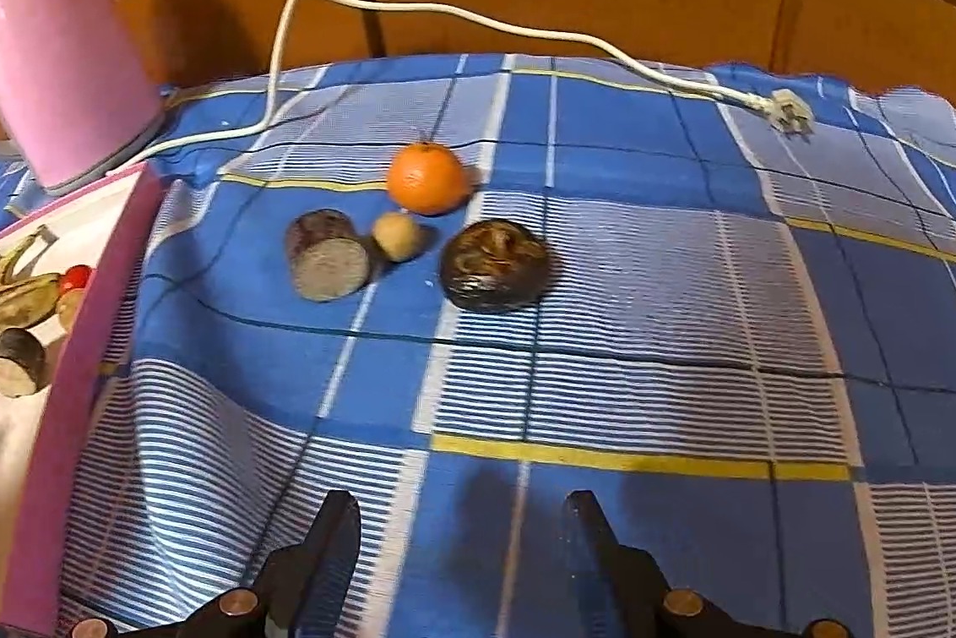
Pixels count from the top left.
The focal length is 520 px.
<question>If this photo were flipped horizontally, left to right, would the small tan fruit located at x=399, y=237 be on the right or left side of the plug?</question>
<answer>right</answer>
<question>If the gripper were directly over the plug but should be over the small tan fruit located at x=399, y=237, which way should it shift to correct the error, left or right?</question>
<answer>left</answer>
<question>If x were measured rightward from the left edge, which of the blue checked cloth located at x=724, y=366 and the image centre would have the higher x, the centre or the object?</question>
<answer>the object</answer>
